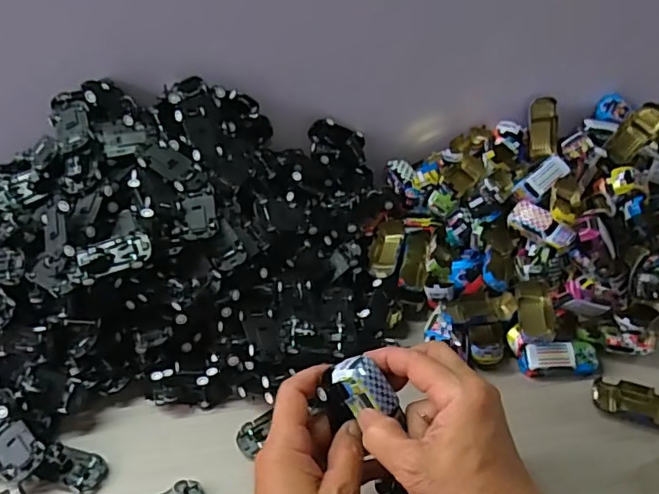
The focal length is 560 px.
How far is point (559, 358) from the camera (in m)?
0.462
